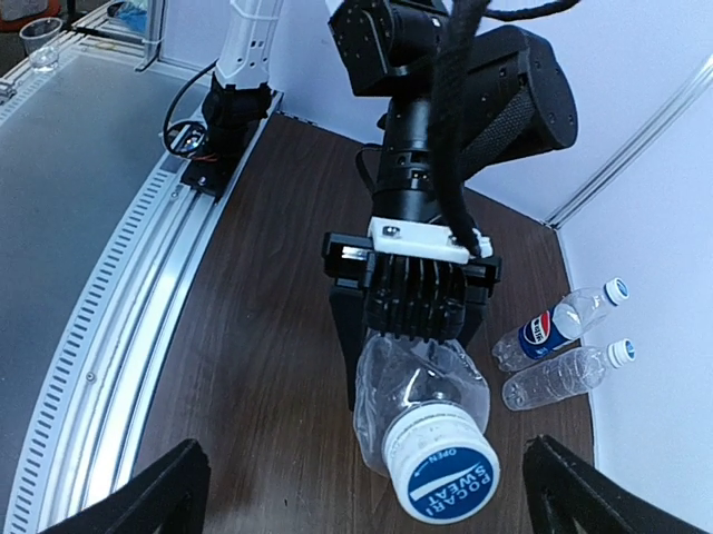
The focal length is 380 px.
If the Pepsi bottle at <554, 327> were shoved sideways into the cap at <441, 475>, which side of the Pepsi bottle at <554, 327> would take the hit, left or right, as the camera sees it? left
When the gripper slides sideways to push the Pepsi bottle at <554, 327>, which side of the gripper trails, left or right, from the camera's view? left
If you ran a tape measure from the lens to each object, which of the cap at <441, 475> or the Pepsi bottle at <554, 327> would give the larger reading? the Pepsi bottle
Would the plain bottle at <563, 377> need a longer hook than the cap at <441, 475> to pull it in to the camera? yes
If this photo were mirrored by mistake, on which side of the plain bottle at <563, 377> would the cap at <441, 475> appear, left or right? right
